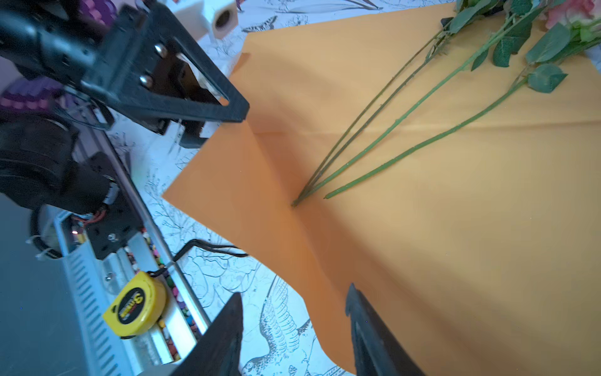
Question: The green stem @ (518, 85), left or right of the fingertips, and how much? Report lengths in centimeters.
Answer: right: 31.7 cm

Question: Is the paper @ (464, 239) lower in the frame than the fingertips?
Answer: no

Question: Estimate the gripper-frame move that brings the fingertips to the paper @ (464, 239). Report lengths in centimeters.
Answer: right: 18.9 cm, down: 6.9 cm and forward: 11.8 cm

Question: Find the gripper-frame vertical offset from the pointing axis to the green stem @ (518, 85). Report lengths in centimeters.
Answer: up: 6.9 cm

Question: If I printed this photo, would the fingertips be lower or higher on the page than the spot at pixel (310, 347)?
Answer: higher

